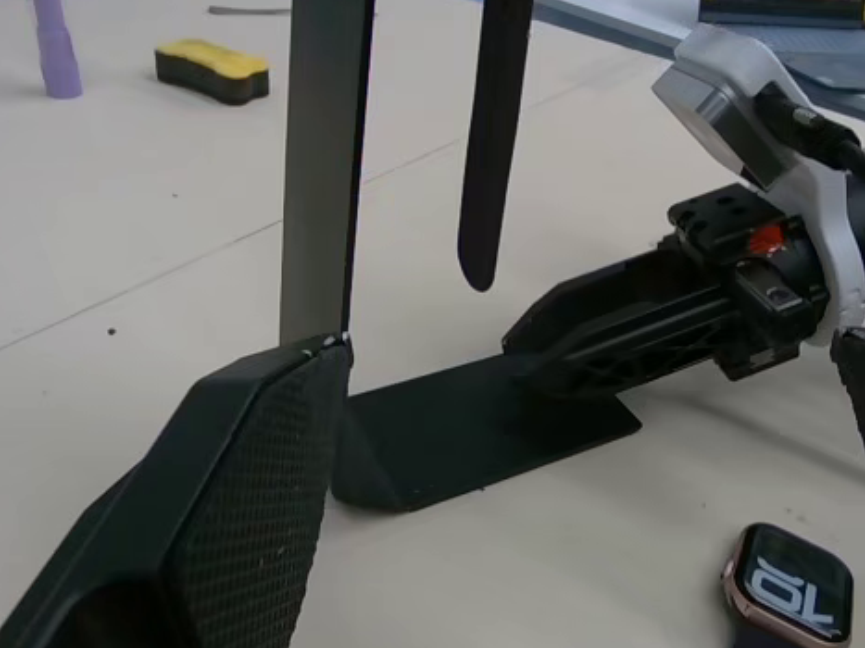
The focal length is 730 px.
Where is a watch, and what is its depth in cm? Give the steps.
Pixel: (788, 591)
Endpoints: (736, 627), (848, 639)
Span in pixels = sqrt((848 - 736)**2 + (639 - 627)**2) = 113 px
Actual span ~ 3.0 cm
Depth = focal length * actual span / span in pixels = 730 * 3.0 / 113 = 19.4 cm
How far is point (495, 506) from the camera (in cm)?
23.0
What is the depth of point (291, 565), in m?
0.08
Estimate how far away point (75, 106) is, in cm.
42.5
